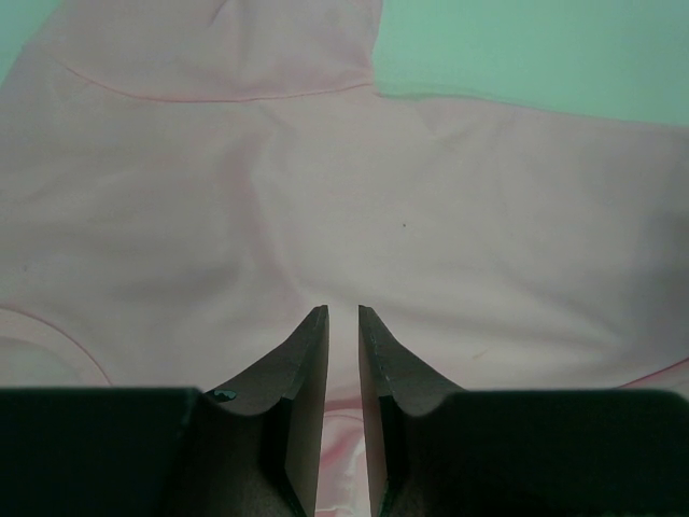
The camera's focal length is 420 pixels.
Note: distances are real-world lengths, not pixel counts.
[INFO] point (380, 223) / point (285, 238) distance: 6.0 cm
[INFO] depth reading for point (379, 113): 26.4 cm
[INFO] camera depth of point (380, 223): 26.4 cm
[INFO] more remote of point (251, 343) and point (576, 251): Point (576, 251)
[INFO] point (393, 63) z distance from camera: 26.8 cm
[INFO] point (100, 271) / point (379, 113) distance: 18.5 cm
